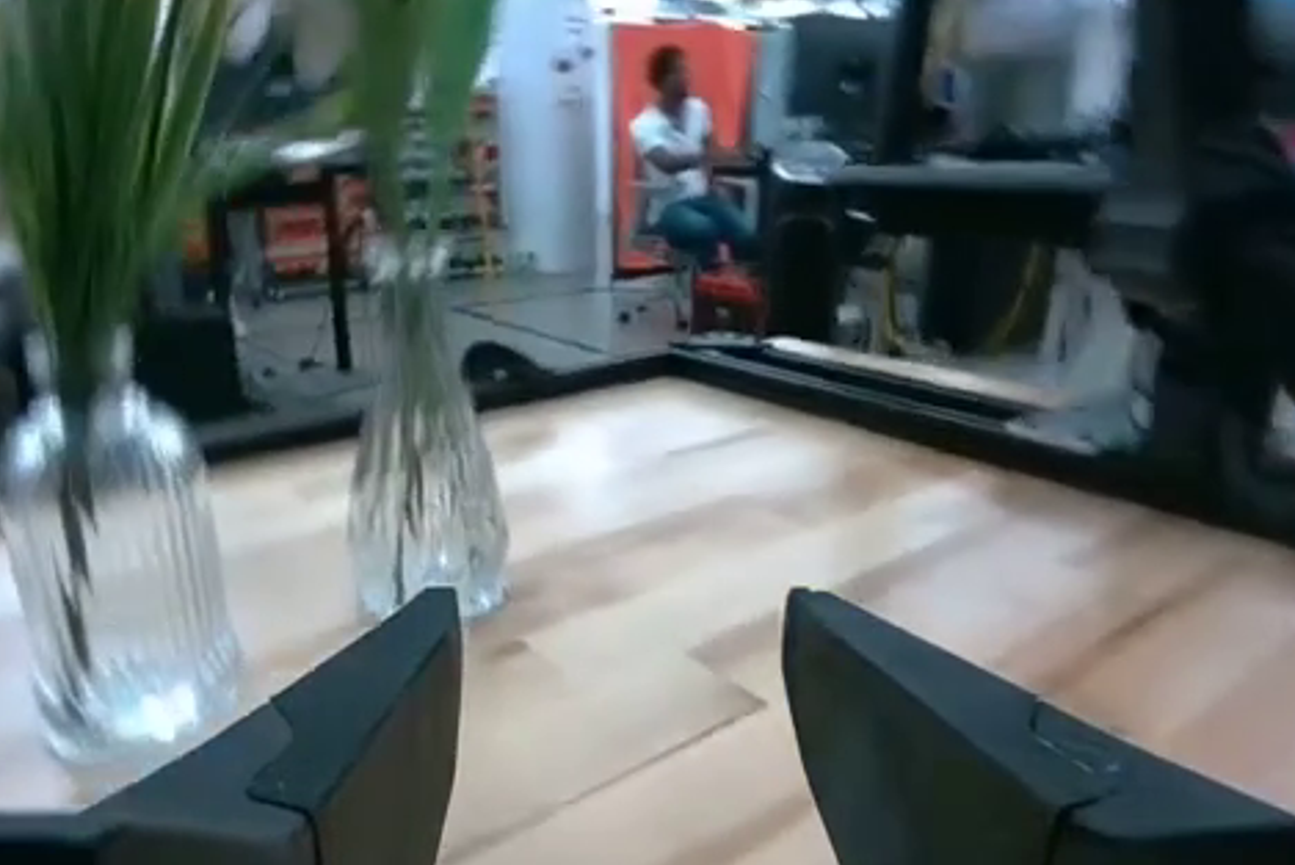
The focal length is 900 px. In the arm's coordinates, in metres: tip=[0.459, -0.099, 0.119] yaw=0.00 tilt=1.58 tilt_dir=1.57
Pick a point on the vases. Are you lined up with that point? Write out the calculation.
Vases: at (106, 595)
Where the gripper would land, going straight down: below the picture
Offset right in the picture ≈ -0.145 m
Offset up in the picture ≈ 0.150 m
Picture right, in the arm's axes = (cos(yaw), sin(yaw)) = (cos(0.00), sin(0.00)) = (1.000, 0.000)
Picture up, in the arm's axes = (-sin(yaw), cos(yaw)) = (0.000, 1.000)
Move = offset right · picture right + offset up · picture up = -0.145 · (1.000, 0.000) + 0.150 · (0.000, 1.000) = (-0.145, 0.150) m
Goal = tip + move = (0.459, -0.099) + (-0.145, 0.150) = (0.314, 0.051) m
Length of the move = √((-0.145)² + 0.150²) = 0.209 m
Lined up (within 0.02 m)? 0.209 ≥ 0.02, so no
